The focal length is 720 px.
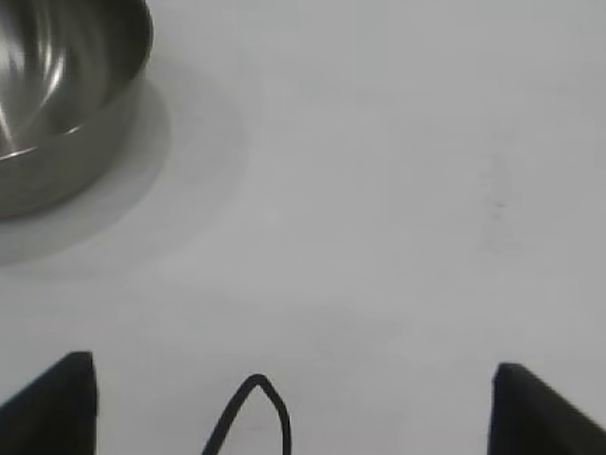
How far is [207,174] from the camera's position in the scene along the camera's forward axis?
0.47m

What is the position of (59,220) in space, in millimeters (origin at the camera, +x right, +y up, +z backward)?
(-146, 4, -433)

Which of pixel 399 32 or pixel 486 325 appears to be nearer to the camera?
pixel 486 325

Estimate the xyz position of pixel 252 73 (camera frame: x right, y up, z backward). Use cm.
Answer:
(-3.8, 11.7, -54.2)

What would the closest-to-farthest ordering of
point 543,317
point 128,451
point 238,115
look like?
point 128,451
point 543,317
point 238,115

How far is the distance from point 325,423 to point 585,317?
0.16m

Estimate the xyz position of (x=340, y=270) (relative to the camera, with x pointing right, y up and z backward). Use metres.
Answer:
(0.022, -0.025, -0.414)

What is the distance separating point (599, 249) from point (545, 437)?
364 millimetres

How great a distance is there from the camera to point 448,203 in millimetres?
454

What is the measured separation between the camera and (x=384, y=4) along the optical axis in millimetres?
619

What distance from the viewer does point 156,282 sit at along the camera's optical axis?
1.325ft

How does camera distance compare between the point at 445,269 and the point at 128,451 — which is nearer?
the point at 128,451

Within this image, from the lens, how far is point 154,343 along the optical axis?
37.7cm

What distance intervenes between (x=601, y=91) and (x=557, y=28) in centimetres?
8.6

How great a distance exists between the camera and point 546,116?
1.700ft

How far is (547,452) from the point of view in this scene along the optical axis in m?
0.10

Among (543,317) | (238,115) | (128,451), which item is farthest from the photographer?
(238,115)

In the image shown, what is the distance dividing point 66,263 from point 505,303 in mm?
249

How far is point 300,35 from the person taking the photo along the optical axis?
58.2 centimetres

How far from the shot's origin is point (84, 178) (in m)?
0.41

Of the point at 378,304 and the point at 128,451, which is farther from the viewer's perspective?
the point at 378,304

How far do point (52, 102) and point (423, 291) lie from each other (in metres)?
0.27

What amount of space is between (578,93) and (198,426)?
0.38 metres
